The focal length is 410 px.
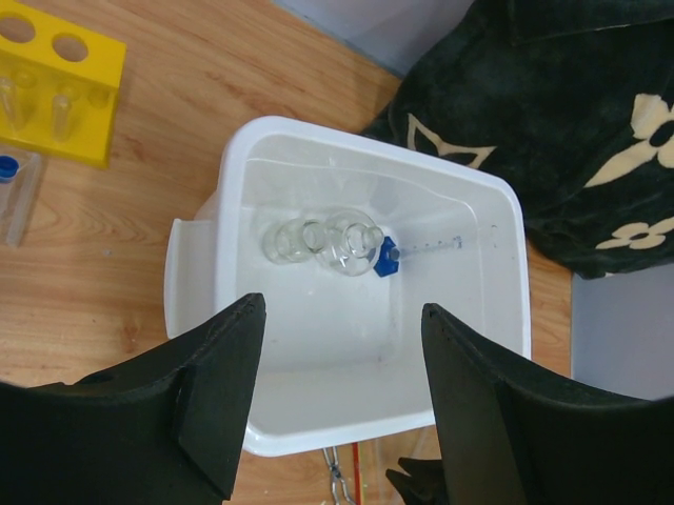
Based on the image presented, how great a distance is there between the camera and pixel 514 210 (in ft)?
1.446

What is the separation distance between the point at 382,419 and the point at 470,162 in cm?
34.6

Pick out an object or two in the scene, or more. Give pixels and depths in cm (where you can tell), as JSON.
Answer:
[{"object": "blue-capped tube", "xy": [7, 167], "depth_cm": 27.8}, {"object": "white bin", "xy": [348, 431], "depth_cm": 29.5}, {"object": "beaker", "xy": [284, 240]}, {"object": "flask", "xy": [354, 242], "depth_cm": 45.7}, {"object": "blanket", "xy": [548, 136], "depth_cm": 46.3}, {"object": "yellow rack", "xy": [52, 95]}]

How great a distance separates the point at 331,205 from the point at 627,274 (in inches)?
27.38

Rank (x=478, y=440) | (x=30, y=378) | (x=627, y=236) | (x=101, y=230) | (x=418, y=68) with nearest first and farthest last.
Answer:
(x=478, y=440)
(x=30, y=378)
(x=101, y=230)
(x=418, y=68)
(x=627, y=236)

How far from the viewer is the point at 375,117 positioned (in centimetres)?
58.4

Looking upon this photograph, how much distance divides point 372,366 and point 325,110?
338 mm

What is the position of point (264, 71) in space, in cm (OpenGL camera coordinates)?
(-9.5, 22.3, -49.2)

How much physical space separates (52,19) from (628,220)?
677 millimetres

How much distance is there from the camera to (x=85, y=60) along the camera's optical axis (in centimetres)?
30.2

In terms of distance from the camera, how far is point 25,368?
33.6 cm

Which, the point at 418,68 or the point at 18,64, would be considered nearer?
the point at 18,64

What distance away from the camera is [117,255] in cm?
38.3

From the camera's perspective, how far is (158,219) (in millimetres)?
407

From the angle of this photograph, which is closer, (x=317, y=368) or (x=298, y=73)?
(x=317, y=368)

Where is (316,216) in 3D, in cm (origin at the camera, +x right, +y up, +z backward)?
(-3.2, 4.7, -48.8)

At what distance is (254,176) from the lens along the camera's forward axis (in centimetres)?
36.7

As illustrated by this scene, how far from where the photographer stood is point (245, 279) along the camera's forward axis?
44.9cm
